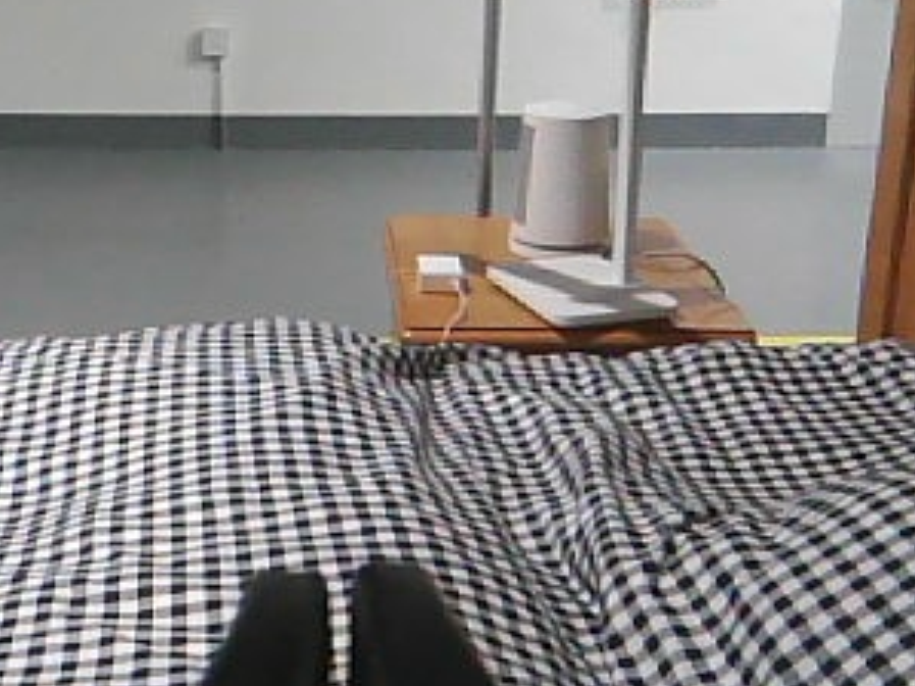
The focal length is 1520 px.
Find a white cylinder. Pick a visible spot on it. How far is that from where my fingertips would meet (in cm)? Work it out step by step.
Where the fingertips would meet: pixel (345, 683), depth ≈ 12.0 cm
White cylinder: pixel (570, 136), depth ≈ 191.0 cm
Ahead = object depth − fingertip depth = 191.0 − 12.0 = 179.0 cm
Right of the fingertips ≈ 28.4 cm
Down from the fingertips ≈ -24.1 cm
Straight-line distance = √(ahead² + right² + down²) = √(179.0² + 28.4² + (-24.1)²) = 182.8 cm
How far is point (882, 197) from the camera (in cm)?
156.0
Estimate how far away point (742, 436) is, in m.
1.320
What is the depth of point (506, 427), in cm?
131.4
